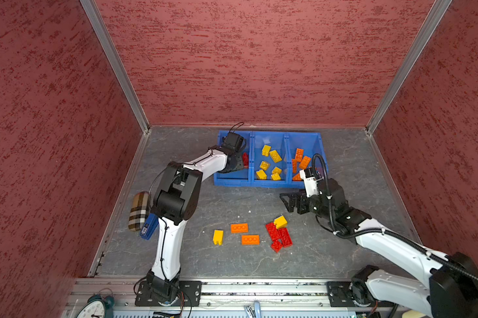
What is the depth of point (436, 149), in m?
0.84
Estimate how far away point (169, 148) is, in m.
1.16
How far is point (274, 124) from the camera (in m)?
1.27
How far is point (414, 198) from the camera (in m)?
0.95
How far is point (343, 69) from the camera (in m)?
1.01
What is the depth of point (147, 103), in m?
1.17
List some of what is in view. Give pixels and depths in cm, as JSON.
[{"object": "orange lego", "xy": [299, 152], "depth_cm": 112.0}, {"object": "red lego cluster", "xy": [280, 237], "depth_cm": 86.4}, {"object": "yellow lego", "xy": [280, 222], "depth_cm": 89.2}, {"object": "yellow lego", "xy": [262, 176], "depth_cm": 100.6}, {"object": "orange lego stack", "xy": [245, 239], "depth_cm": 86.8}, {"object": "yellow lego bottom left small", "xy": [218, 235], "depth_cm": 85.9}]
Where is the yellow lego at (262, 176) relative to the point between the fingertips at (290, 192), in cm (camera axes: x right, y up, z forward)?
-9.1, 4.3, 15.4
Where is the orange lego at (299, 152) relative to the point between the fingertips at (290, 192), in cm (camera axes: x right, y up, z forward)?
9.4, 14.4, 26.7
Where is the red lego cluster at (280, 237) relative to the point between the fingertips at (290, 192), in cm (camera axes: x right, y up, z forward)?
-3.5, -16.7, 1.2
